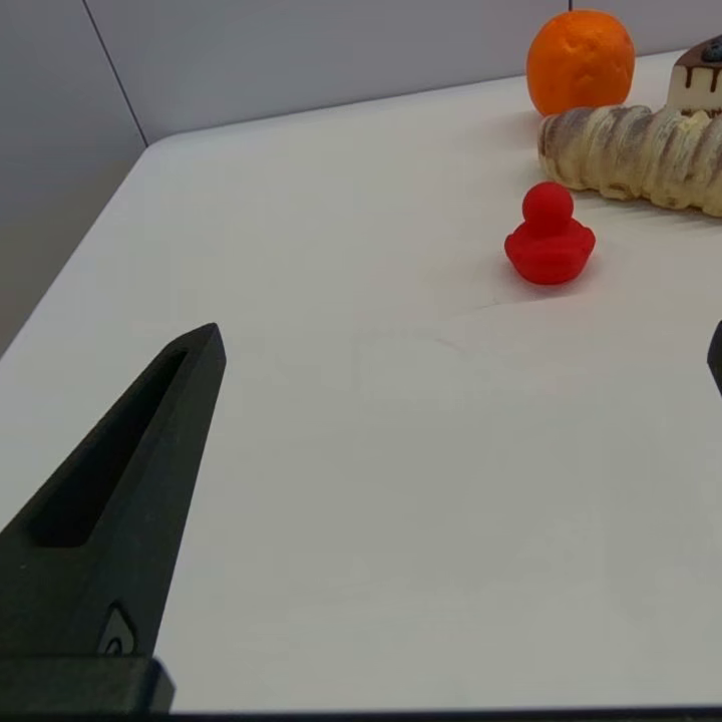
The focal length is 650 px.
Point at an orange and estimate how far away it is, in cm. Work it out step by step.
Location: (580, 66)
Edge pixels: (527, 67), (634, 51)
Apparent span = sqrt((634 - 527)**2 + (67 - 51)**2) = 108 px
True span ~ 7.2 cm
Distance = focal length * true span / apparent span = 650 * 7.2 / 108 = 43.3 cm
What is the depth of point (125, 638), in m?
0.076
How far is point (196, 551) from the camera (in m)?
0.243
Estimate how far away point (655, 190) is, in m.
0.366
